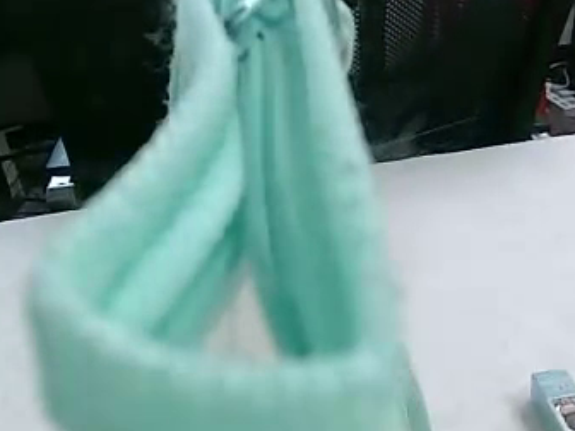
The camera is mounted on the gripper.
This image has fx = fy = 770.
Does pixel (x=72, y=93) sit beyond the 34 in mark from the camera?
no

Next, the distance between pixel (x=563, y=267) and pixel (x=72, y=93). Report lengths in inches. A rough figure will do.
Approximately 17 in.

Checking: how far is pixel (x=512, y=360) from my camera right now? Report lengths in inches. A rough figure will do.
Close to 15 in.

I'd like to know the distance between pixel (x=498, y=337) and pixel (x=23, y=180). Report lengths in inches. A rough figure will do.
Around 61 in, point to point.

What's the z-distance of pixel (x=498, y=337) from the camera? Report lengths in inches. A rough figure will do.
I'd estimate 15 in.

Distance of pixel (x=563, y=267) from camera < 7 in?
no

